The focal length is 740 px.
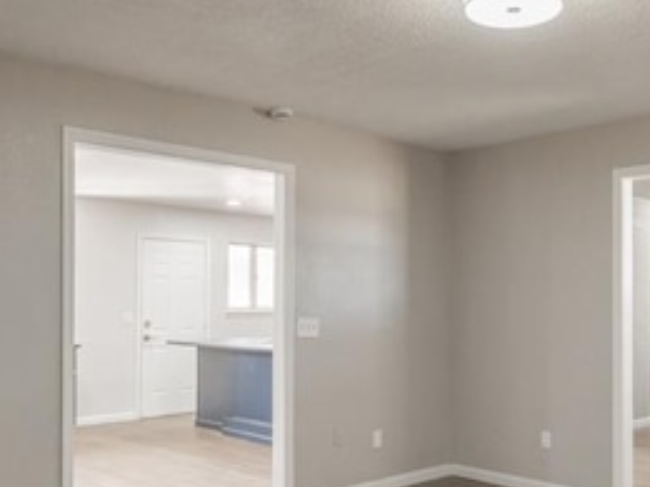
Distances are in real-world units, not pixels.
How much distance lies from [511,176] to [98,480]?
3.88 m

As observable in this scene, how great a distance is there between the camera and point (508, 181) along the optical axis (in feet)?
18.2

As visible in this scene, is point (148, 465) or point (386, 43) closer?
point (386, 43)

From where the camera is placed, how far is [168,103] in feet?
14.5

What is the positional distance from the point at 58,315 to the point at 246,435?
12.2ft

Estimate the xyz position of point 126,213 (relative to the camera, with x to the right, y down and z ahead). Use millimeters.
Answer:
(-2289, -333, 9005)

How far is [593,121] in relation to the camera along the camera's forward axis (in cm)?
491

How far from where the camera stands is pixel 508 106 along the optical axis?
4.59 meters

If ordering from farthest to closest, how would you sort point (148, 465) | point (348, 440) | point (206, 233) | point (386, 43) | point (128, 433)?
1. point (206, 233)
2. point (128, 433)
3. point (148, 465)
4. point (348, 440)
5. point (386, 43)

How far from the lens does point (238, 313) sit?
1018cm

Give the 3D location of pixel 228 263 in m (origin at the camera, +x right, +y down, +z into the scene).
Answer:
(-1.24, 0.28, 10.06)

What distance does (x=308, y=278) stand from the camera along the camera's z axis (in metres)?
5.03

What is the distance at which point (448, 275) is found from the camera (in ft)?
19.5

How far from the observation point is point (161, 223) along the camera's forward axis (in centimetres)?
933

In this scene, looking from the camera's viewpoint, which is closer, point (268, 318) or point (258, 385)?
point (258, 385)

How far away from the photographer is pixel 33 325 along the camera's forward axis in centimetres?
384

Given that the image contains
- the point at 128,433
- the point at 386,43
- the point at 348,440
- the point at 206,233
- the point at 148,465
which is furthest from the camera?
the point at 206,233

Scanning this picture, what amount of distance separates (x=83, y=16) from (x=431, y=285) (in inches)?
132

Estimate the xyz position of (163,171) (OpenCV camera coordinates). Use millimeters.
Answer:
(-1429, -642, 6940)

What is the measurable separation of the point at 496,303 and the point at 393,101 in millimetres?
1890

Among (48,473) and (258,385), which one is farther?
(258,385)

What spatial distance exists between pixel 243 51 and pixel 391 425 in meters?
2.99

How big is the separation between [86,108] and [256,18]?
4.15 feet
